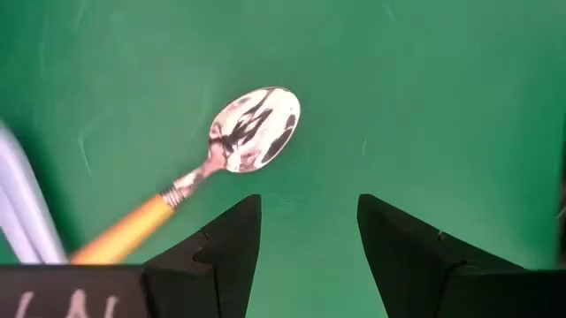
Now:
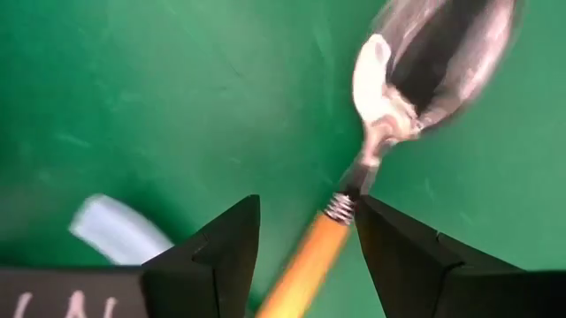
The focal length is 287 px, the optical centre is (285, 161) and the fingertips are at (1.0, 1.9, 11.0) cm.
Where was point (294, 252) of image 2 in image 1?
[125, 215]
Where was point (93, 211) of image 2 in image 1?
out of view
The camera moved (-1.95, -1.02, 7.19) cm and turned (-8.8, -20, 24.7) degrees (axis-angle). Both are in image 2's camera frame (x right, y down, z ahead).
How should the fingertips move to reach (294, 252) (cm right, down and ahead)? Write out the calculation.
Match in image 1: (125, 215)
Lens distortion: small
Without the rotation = (125, 215) rotated by (8.8, 20, -24.7) degrees = (261, 202)
Shift in y = 202 − 252 = -50 px
Pixels from centre = 202 − 161 = 41 px
Depth = (focal length × move down − pixels from centre × move ahead) ÷ shift = (287 × (-1.02) − 41 × 7.19) ÷ (-50) = (-292.74 − 294.79) ÷ (-50) = -587.53 ÷ (-50) = 11.8 cm
Right of the camera = (x − centre x) × depth ÷ focal length = (294 − 285) × 11.8 ÷ 287 = 0.4 cm
Down from the camera = (y − centre y) × depth ÷ focal length = (252 − 161) × 11.8 ÷ 287 = 3.7 cm
From the fingertips = (right, down, depth) − fingertips = (0.4, 3.7, 11.8) − (1.0, 1.9, 11.0) = (-0.6, 1.8, 0.8) cm
Between the fingers? no
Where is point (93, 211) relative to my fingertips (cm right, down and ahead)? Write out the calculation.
Match in image 1: out of view, so can't triangulate
Depth ≈ 11.3 cm
Right of the camera = (x − centre x) × depth ÷ focal length = (93 − 285) × 11.3 ÷ 287 = -7.6 cm
Down from the camera = (y − centre y) × depth ÷ focal length = (211 − 161) × 11.3 ÷ 287 = 2.0 cm
From the fingertips = (right, down, depth) − fingertips = (-7.6, 2.0, 11.3) − (1.0, 1.9, 11.0) = (-8.6, 0.1, 0.3) cm
Between the fingers? no
